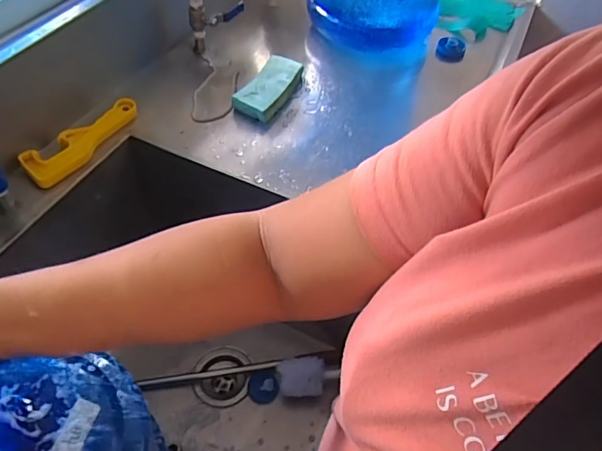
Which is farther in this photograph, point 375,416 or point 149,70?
point 149,70

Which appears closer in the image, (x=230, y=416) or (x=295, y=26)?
(x=230, y=416)

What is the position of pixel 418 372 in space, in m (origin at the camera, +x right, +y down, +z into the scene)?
(0.059, 0.074, 0.243)

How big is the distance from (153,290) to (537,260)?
238mm

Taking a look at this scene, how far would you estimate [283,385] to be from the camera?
2.917 feet

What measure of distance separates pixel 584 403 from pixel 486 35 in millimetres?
998

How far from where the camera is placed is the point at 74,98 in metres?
0.772

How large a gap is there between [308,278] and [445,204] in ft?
0.364

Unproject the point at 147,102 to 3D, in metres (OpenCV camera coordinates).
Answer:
(-0.264, -0.211, 0.837)

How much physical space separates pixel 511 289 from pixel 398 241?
0.082 m

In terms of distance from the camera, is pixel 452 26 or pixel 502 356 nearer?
pixel 502 356

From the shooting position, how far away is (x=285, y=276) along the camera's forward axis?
339 millimetres

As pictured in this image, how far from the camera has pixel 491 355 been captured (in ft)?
0.717

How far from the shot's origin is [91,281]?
332 millimetres

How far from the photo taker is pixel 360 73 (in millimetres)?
914

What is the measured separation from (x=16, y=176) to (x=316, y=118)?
0.466m

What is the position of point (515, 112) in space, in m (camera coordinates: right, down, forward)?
(0.101, -0.053, 0.228)

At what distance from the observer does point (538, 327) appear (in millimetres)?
204

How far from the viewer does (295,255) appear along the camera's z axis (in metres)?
0.325

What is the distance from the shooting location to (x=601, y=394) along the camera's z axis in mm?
180

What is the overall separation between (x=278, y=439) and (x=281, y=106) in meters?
0.578

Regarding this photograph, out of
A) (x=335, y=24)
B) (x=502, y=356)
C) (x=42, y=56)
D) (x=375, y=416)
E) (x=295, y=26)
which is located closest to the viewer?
(x=502, y=356)

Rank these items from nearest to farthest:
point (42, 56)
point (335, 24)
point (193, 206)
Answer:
point (42, 56)
point (193, 206)
point (335, 24)
